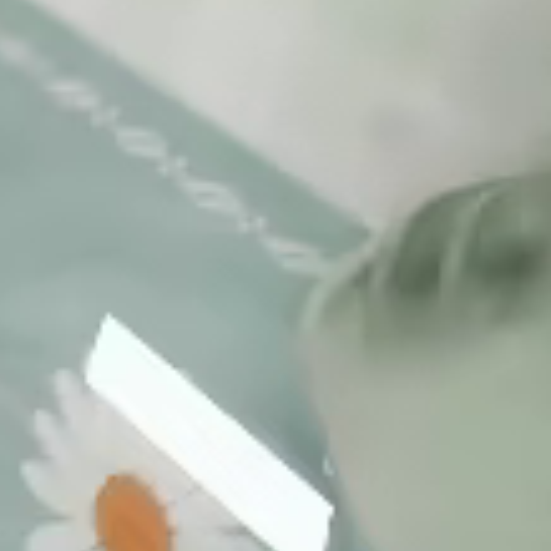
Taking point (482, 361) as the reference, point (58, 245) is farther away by 4.6 in.
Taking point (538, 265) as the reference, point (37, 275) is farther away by 5.4 in.
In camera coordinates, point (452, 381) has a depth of 11.0 in.
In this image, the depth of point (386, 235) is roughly 11.5 in.
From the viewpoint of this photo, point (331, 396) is 12.1 in away.
